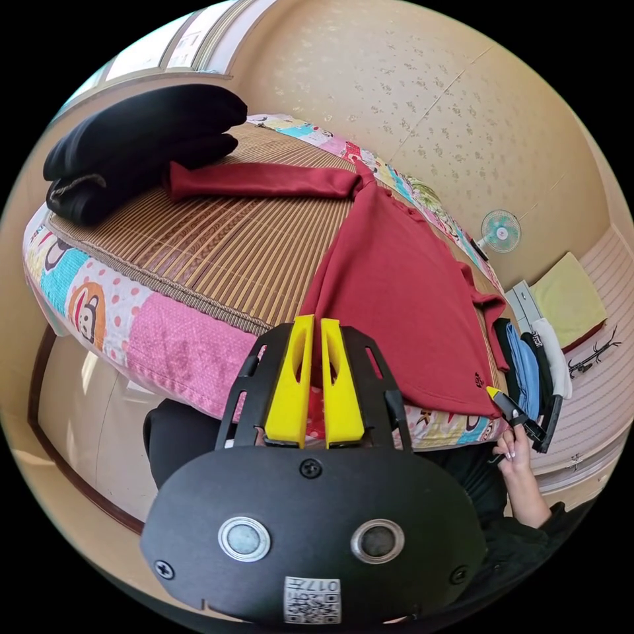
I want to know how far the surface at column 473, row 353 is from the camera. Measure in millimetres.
345 mm
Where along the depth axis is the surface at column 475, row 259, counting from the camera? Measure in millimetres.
1070 mm
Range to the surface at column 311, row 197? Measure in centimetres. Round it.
37 cm
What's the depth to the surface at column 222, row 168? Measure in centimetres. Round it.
26 cm
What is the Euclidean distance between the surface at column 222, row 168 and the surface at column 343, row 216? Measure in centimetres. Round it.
28 cm
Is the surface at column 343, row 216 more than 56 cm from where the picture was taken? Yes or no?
no
